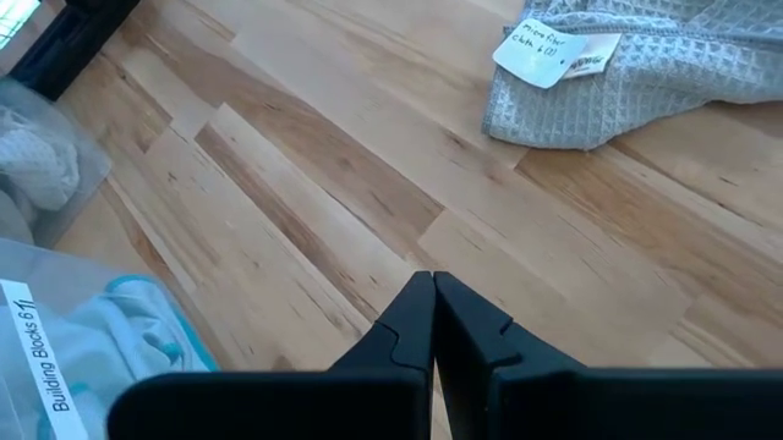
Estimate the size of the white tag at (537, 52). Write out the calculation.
True size ≈ 3.6 cm
Opposite edges: (520, 79), (552, 30)
Size in pixels = √((552 − 520)² + (79 − 30)²) = 59 px
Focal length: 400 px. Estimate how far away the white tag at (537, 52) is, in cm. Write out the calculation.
Depth = focal length × true size / size in pixels = 400 × 3.6 / 59 = 24.4 cm
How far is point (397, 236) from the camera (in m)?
0.27
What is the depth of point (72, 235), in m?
0.38
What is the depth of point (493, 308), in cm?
8.1
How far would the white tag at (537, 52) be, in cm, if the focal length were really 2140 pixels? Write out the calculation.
Depth = focal length × true size / size in pixels = 2140 × 3.6 / 59 = 130.6 cm
